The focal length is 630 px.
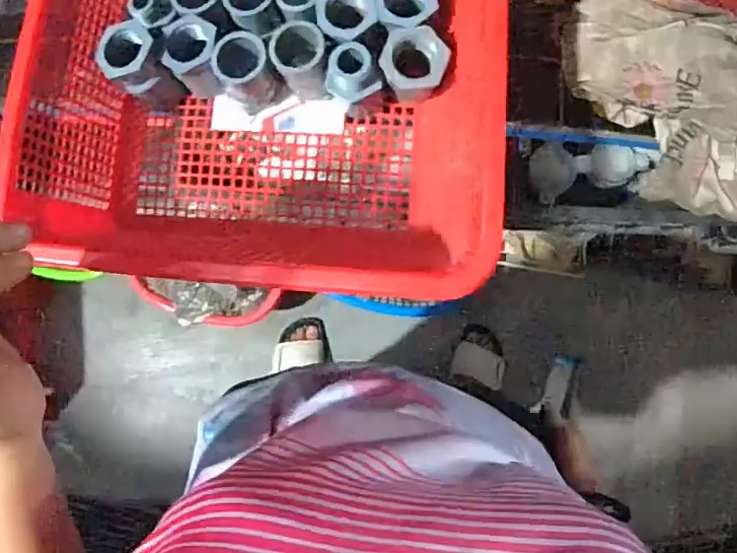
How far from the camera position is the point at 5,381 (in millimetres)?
199

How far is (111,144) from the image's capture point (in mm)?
393

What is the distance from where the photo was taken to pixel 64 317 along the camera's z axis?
1.226 metres

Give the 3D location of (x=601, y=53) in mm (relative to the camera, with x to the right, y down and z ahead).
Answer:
(154, -147, 375)

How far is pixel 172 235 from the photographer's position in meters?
0.370

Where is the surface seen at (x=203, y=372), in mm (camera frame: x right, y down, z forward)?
(-350, 207, 1281)

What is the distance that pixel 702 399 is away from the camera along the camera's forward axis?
1286 mm

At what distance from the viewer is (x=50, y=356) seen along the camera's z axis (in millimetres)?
1237

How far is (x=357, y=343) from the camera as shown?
1287 mm

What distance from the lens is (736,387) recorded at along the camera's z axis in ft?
4.217

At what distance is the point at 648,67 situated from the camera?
0.362 m
